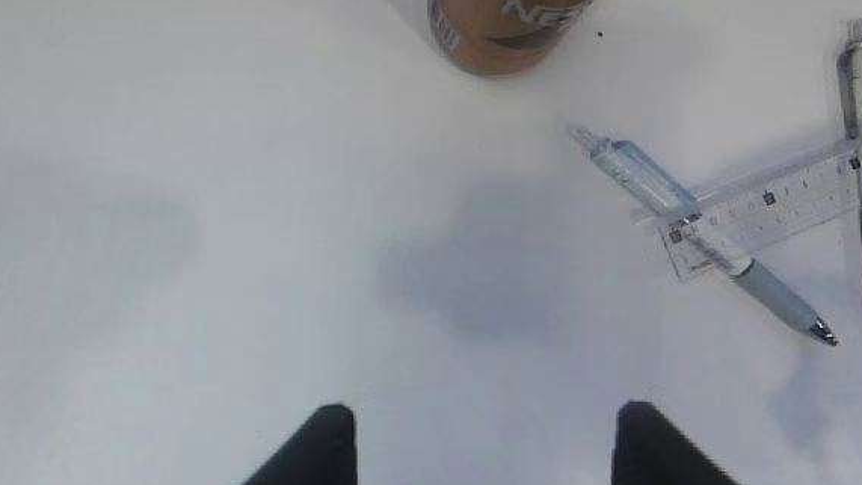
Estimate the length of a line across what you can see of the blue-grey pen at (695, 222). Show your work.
Actual size ~ 14.9 cm
Opposite edges: (582, 127), (837, 341)
Size in the image = sqrt((837 - 582)**2 + (341 - 127)**2) = 333 px
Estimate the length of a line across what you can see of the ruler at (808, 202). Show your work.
Actual size ~ 3.0 cm
Opposite edges: (792, 163), (818, 225)
Size in the image = sqrt((818 - 792)**2 + (225 - 163)**2) = 67 px
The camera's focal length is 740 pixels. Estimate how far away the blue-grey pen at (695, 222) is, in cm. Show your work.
Distance = focal length * actual size / size in the image = 740 * 14.9 / 333 = 33.1 cm
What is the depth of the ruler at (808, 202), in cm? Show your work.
Distance = focal length * actual size / size in the image = 740 * 3.0 / 67 = 33.1 cm
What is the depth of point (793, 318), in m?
0.33
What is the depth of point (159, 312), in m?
0.27
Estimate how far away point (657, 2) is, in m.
0.34
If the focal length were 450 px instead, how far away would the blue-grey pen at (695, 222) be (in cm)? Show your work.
Distance = focal length * actual size / size in the image = 450 * 14.9 / 333 = 20.1 cm
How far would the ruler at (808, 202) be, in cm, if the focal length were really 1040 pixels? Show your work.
Distance = focal length * actual size / size in the image = 1040 * 3.0 / 67 = 46.6 cm
